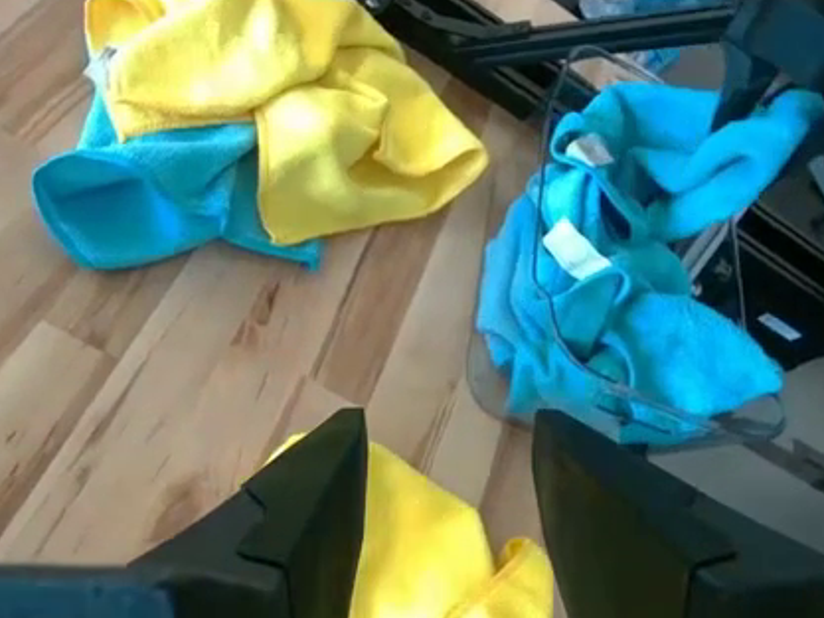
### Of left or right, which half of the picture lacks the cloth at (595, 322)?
left

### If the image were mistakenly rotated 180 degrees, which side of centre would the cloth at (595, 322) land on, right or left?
left

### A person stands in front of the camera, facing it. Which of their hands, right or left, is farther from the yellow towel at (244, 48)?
left

